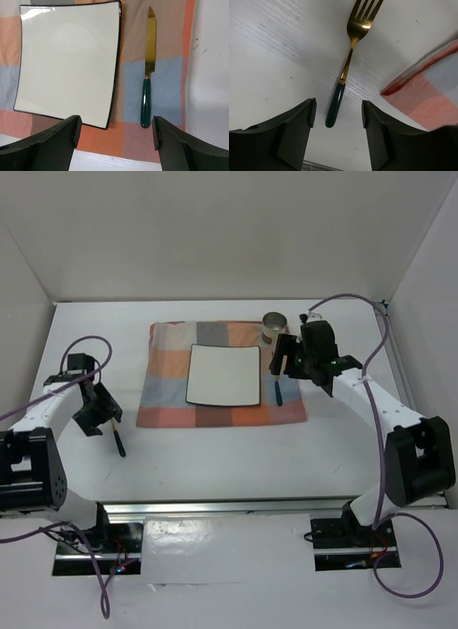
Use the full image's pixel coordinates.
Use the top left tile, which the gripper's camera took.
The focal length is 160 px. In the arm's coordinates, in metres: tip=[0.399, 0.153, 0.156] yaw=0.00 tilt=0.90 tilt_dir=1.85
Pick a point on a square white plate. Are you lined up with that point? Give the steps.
Square white plate: pixel (68, 62)
Spot straight below the gripper: (144, 109)
Offset right in the image ≈ -0.143 m
Offset up in the image ≈ 0.083 m
Image right, in the arm's axes = (cos(yaw), sin(yaw)) = (cos(0.00), sin(0.00)) = (1.000, 0.000)
Image up, in the arm's axes = (-sin(yaw), cos(yaw)) = (0.000, 1.000)
Move = offset right × image right + offset up × image up = -0.143 × (1.000, 0.000) + 0.083 × (0.000, 1.000) = (-0.143, 0.083) m
Target = tip + move = (0.399, 0.153) + (-0.143, 0.083) = (0.256, 0.236) m
Length of the move = √((-0.143)² + 0.083²) = 0.165 m
Lined up (within 0.02 m)? 0.165 ≥ 0.02, so no
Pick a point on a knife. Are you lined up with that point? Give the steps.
Knife: pixel (148, 83)
Spot straight below the gripper: (144, 109)
Offset right in the image ≈ 0.006 m
Offset up in the image ≈ 0.041 m
Image right, in the arm's axes = (cos(yaw), sin(yaw)) = (cos(0.00), sin(0.00)) = (1.000, 0.000)
Image up, in the arm's axes = (-sin(yaw), cos(yaw)) = (0.000, 1.000)
Move = offset right × image right + offset up × image up = 0.006 × (1.000, 0.000) + 0.041 × (0.000, 1.000) = (0.006, 0.041) m
Target = tip + move = (0.399, 0.153) + (0.006, 0.041) = (0.405, 0.194) m
Length of the move = √(0.006² + 0.041²) = 0.041 m
Lined up (within 0.02 m)? 0.041 ≥ 0.02, so no
